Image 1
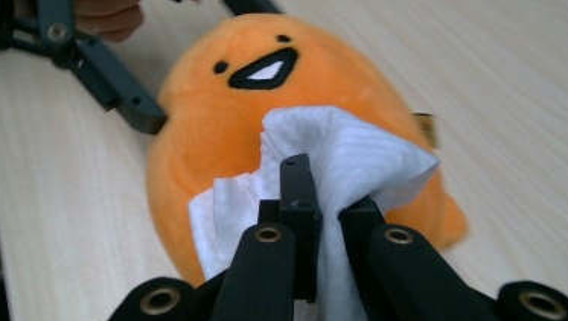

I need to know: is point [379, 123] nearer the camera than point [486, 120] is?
yes
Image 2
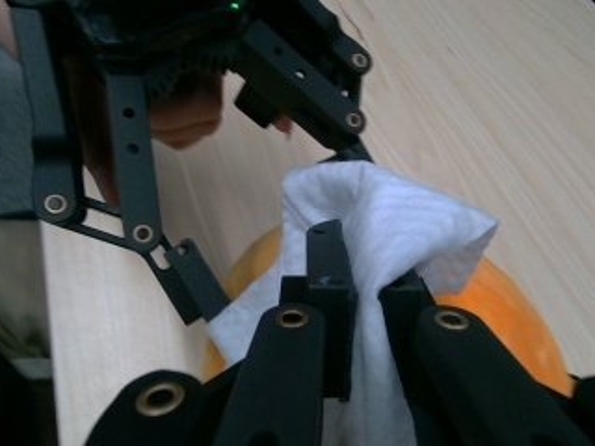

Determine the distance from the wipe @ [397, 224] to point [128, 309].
158 mm
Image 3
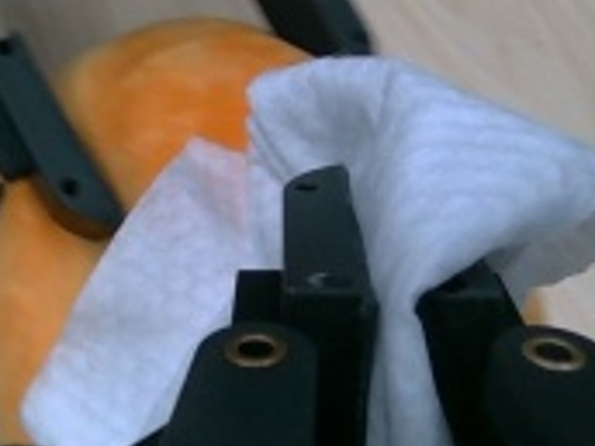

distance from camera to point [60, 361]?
114 mm
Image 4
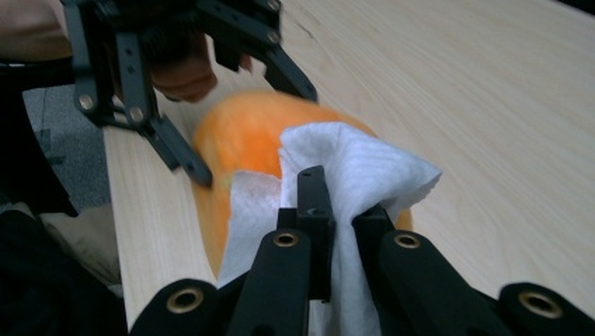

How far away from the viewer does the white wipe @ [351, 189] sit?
86 mm
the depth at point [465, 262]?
205 mm
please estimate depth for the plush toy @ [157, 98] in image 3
135 mm
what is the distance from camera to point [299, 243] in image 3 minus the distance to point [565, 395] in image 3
22 mm
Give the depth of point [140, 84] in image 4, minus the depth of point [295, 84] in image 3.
26 mm
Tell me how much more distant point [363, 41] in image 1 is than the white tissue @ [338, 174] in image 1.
197 mm
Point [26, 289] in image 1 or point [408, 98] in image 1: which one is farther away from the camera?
point [408, 98] in image 1
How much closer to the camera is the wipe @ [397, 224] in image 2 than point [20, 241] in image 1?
86 mm
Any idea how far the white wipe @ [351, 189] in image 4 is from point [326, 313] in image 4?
34 mm
